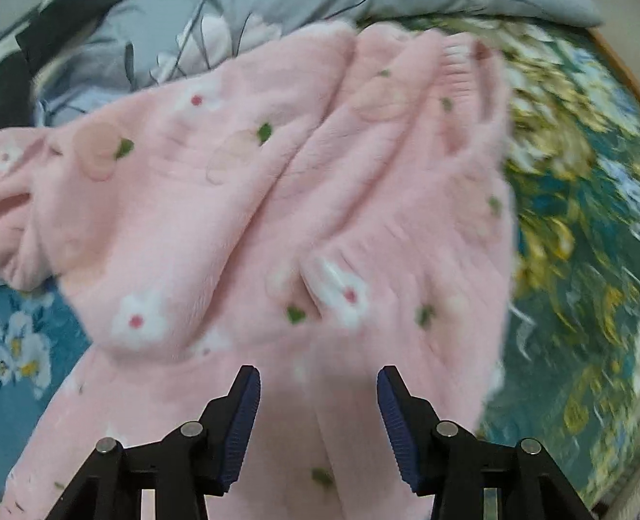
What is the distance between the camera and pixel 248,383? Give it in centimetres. About 10.0 cm.
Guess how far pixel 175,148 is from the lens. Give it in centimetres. About 21.2 cm.
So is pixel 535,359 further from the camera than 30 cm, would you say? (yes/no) No.
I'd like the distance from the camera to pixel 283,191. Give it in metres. About 0.193 m.
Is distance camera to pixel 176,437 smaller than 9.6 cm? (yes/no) Yes.
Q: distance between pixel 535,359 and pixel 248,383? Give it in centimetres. About 20.0 cm.
